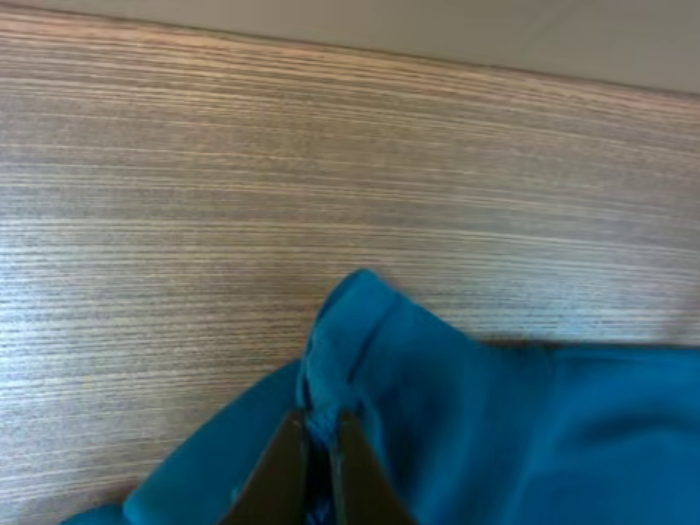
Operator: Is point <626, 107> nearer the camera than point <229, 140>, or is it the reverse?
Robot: point <229, 140>
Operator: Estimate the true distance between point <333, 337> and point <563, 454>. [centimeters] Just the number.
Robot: 15.1
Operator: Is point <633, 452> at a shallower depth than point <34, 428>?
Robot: no
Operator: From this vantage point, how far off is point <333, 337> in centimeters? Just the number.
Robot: 24.0
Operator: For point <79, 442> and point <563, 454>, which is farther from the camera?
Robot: point <563, 454>
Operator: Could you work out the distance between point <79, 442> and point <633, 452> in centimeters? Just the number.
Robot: 30.2
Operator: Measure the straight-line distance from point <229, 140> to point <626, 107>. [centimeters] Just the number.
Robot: 24.6
